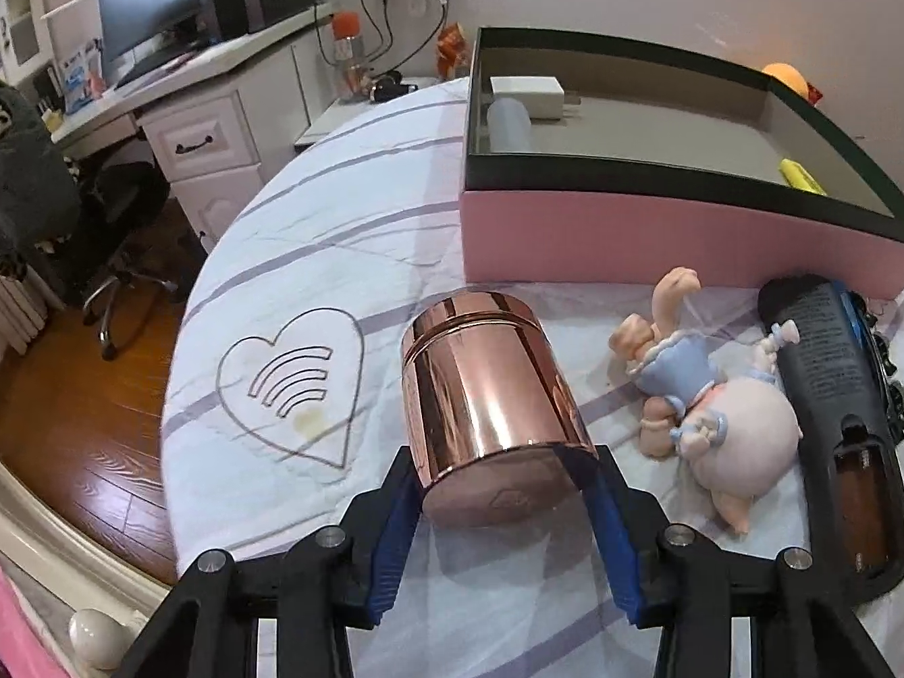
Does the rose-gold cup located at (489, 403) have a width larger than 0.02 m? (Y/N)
Y.
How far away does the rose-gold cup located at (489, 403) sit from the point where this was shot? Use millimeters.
About 96 mm.
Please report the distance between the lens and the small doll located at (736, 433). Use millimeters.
About 105 mm.
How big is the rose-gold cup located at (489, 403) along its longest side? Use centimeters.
About 6.7 cm.
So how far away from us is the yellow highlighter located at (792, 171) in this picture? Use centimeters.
About 23.5 cm.
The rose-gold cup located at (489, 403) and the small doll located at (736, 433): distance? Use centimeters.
About 7.3 cm.
